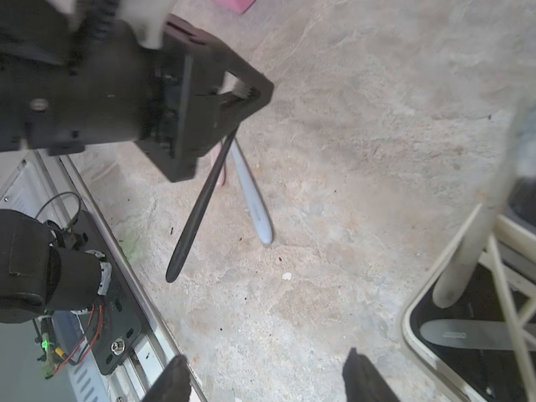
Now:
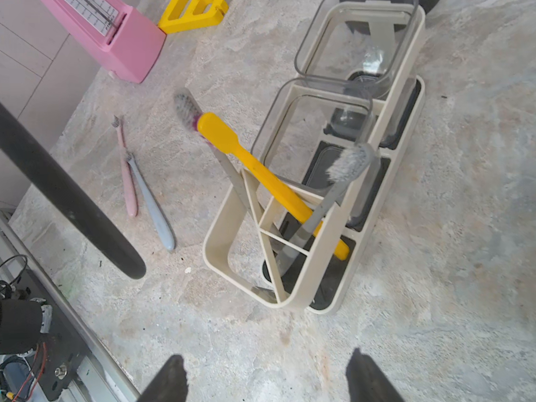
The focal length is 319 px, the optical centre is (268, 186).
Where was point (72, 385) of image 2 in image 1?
[128, 363]
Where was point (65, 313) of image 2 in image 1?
[125, 277]
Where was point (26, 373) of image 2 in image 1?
[77, 332]
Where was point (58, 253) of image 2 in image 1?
[121, 202]
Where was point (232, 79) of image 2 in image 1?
[376, 34]
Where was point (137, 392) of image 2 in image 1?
out of view
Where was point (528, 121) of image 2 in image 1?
out of view
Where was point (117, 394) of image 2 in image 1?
hidden
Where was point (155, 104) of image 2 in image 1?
[260, 46]
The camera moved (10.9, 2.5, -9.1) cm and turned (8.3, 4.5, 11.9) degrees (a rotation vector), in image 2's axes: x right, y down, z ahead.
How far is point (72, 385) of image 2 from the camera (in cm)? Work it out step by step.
Match in image 1: (128, 363)
Lens distortion: small, but non-square pixels can throw off triangulation
Depth by eye: about 39.3 cm
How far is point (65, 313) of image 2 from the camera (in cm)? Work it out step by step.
Match in image 1: (125, 277)
Lens distortion: small, but non-square pixels can throw off triangulation
Depth by eye: about 43.9 cm
